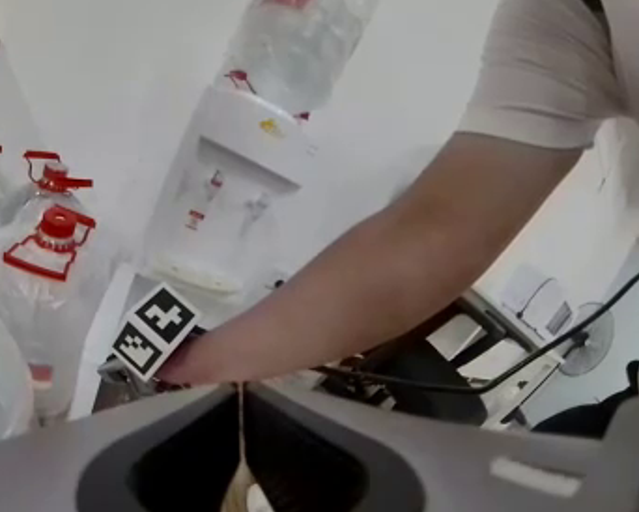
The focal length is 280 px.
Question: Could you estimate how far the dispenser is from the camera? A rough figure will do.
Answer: 55 centimeters

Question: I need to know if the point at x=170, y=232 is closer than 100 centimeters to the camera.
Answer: yes

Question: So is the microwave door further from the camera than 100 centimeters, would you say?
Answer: no microwave door in view

